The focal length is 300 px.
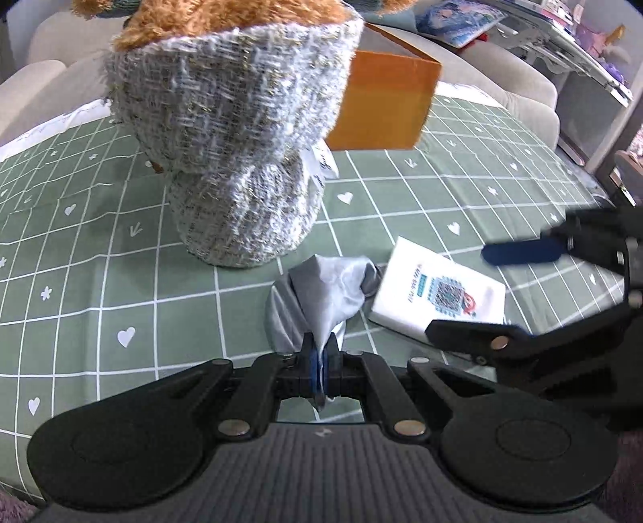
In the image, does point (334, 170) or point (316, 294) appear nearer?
point (316, 294)

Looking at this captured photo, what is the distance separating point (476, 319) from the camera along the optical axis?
19.2 centimetres

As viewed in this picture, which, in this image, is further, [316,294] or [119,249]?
[119,249]

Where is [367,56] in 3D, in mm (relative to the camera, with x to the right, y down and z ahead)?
(39, -188, 215)

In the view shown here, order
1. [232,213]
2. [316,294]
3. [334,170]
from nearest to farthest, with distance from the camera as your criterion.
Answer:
[316,294]
[232,213]
[334,170]

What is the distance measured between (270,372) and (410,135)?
309mm

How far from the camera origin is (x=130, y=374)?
15.8cm

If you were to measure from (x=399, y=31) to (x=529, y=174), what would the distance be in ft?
2.811

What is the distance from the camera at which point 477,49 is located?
770 millimetres

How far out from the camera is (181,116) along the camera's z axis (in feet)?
0.316

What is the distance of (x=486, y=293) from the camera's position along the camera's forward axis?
0.204 meters

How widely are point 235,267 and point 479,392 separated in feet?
0.598

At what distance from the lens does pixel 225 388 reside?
0.261 ft

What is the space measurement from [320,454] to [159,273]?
19.6 centimetres

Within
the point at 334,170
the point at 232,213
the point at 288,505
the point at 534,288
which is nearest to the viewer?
the point at 288,505

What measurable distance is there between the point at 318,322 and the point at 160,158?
11.0 centimetres

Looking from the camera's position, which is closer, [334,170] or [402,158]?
[334,170]

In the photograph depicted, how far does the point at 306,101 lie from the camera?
0.381ft

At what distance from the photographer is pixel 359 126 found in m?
0.282

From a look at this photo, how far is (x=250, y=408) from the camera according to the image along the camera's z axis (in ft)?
0.215

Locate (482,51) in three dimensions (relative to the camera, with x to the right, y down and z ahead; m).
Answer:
(0.579, -0.790, 0.759)

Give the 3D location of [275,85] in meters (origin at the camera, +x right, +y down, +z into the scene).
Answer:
(-0.018, -0.069, 0.096)

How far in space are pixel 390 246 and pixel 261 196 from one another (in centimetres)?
11.8
